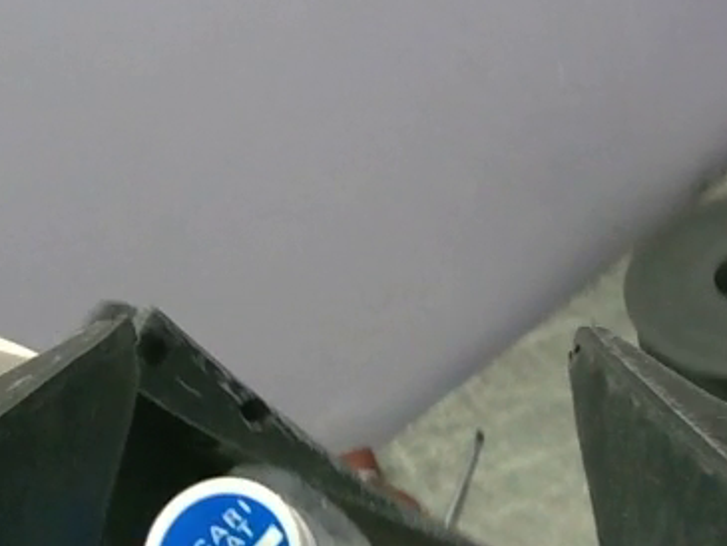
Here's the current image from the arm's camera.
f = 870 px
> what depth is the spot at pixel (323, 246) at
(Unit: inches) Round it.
28 inches
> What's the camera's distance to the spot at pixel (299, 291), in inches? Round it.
28 inches
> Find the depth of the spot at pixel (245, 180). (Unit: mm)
652 millimetres
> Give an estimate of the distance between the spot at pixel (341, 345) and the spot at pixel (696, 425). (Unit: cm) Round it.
67 centimetres
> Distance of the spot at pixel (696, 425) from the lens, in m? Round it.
0.10 metres
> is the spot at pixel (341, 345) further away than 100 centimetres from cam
No
